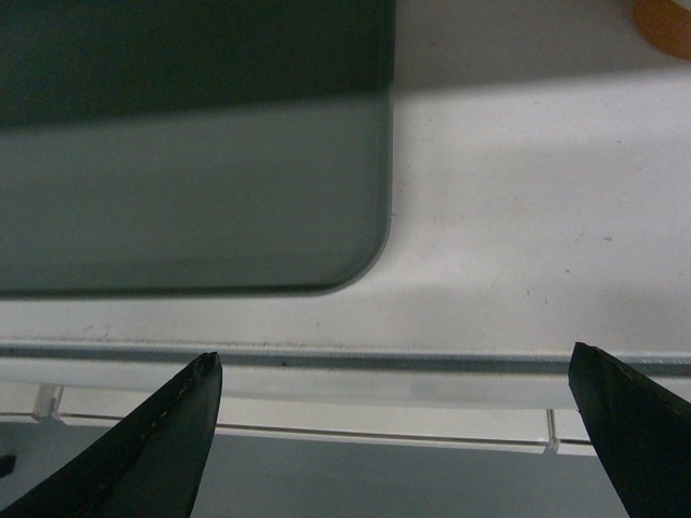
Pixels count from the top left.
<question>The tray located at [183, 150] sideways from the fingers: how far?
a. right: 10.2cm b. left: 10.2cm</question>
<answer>b</answer>
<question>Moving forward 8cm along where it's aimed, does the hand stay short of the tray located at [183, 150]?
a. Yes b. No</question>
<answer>a</answer>
